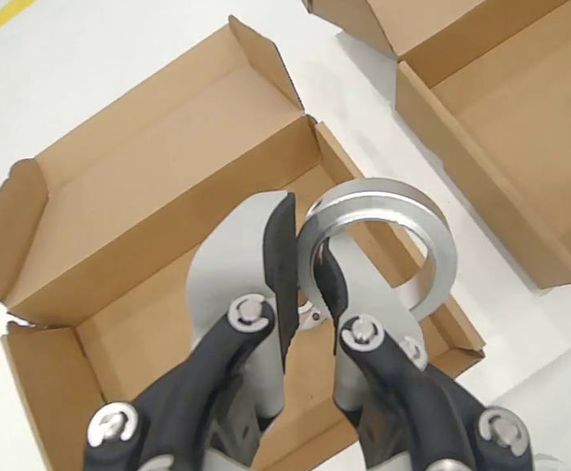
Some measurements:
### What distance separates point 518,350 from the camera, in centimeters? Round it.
Approximately 30 centimeters.

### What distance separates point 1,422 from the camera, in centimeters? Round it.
Approximately 39 centimeters.

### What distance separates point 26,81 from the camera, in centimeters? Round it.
Approximately 148 centimeters.

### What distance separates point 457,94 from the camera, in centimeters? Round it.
Approximately 35 centimeters.

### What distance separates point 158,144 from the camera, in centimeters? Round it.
Approximately 43 centimeters.

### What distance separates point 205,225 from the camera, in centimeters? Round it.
Approximately 37 centimeters.

